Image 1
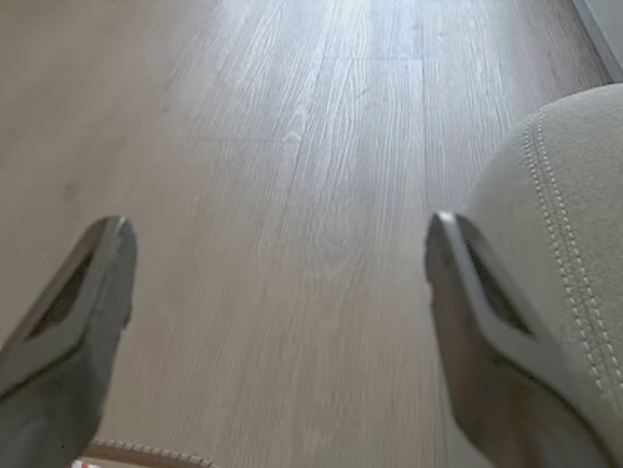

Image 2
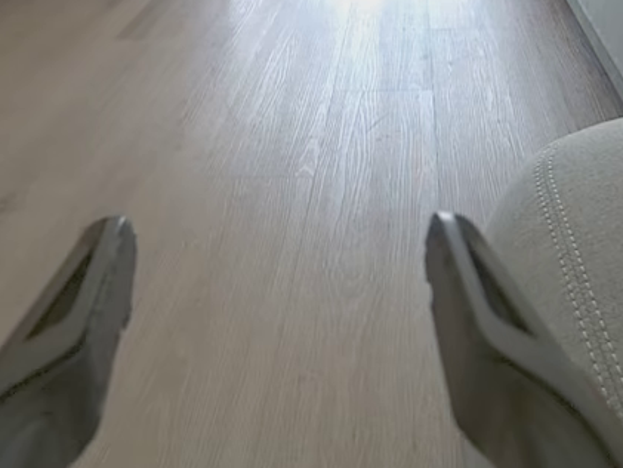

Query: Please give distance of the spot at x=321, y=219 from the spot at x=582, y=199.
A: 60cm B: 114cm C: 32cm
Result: A
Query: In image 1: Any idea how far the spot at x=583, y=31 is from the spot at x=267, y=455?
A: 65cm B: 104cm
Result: B
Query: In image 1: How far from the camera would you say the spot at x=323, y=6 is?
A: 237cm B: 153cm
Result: B
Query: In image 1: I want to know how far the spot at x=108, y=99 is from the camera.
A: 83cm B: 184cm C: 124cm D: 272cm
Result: C
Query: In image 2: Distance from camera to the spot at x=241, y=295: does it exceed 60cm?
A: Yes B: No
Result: A
